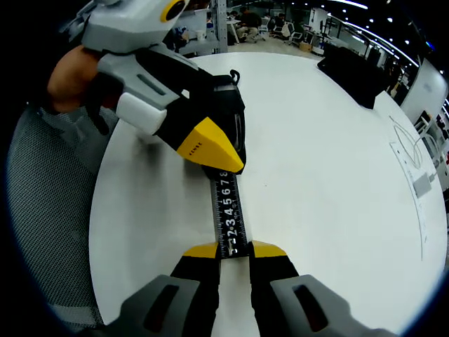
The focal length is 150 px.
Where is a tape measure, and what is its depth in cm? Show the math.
Location: (228, 215)
Edges: (214, 216), (241, 211)
Size in pixels = sqrt((241 - 214)**2 + (216 - 211)**2) = 27 px
Physical size ~ 2.4 cm
Depth = focal length * physical size / size in pixels = 150 * 2.4 / 27 = 13.3 cm
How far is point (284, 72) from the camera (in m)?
0.297
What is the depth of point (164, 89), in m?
0.089
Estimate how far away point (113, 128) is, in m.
0.226
